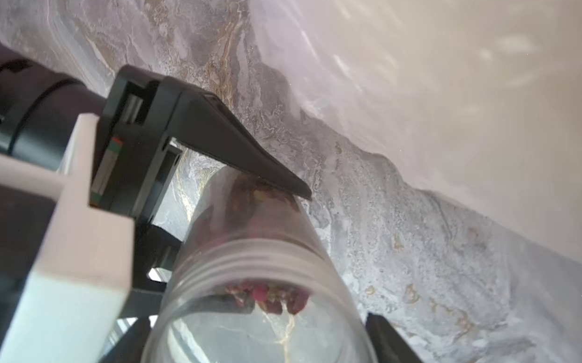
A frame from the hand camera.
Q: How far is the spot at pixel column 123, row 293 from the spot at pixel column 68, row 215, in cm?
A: Somewhere around 2.4 cm.
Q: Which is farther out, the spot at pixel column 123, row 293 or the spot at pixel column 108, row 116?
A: It's the spot at pixel column 108, row 116.
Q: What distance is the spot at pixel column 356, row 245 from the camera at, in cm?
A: Close to 31.2 cm.
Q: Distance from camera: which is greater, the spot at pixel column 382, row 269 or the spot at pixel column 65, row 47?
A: The spot at pixel column 65, row 47 is farther.
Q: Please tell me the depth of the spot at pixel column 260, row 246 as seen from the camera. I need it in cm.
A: The spot at pixel column 260, row 246 sits about 9.8 cm away.
